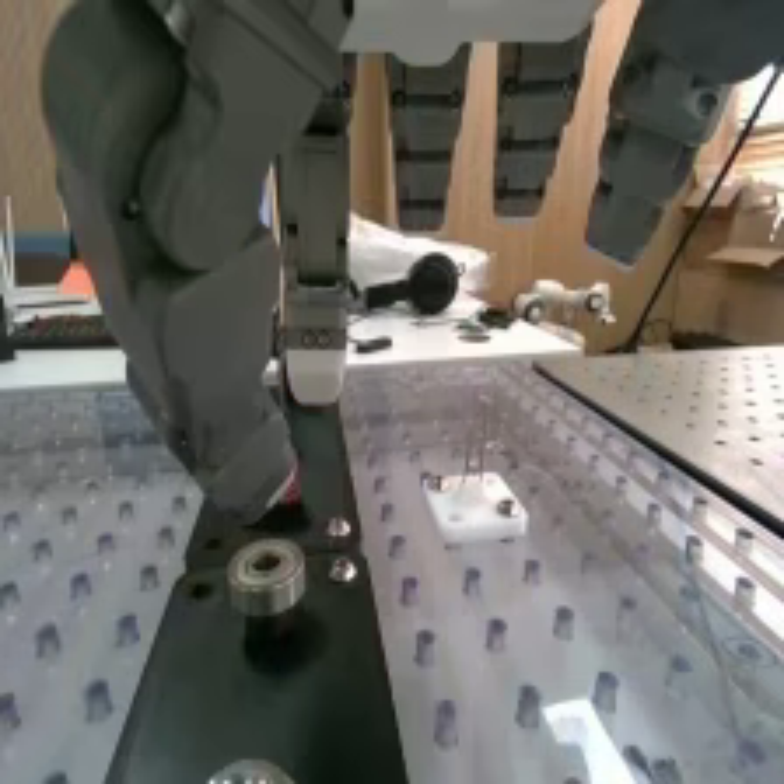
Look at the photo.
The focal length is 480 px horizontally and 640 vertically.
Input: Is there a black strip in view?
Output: yes
